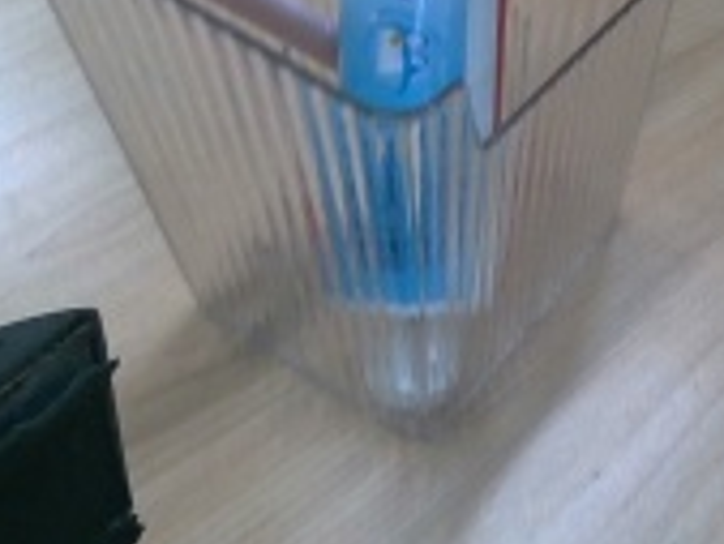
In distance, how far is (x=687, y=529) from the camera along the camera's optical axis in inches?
8.04

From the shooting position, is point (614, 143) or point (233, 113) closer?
point (233, 113)

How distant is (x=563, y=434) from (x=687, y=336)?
4.7 cm

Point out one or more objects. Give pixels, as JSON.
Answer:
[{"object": "clear ribbed cup", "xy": [409, 207]}]

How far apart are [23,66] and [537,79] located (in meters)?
0.176

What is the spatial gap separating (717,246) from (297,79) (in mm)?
156

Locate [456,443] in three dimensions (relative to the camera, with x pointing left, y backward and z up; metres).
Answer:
(-0.023, -0.226, -0.042)

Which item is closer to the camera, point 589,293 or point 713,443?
point 713,443

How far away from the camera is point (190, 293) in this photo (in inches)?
10.48

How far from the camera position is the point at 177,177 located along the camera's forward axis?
0.212 meters

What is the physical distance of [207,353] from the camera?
252mm

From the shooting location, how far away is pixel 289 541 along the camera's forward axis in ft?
0.703

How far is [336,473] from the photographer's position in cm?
22.4

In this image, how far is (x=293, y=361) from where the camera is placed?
239 millimetres

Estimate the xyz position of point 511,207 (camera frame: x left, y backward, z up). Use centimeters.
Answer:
(-3.2, -19.3, 1.3)

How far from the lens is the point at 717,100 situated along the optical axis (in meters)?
0.300

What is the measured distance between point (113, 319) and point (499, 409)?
106 mm

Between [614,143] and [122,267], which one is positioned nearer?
[614,143]
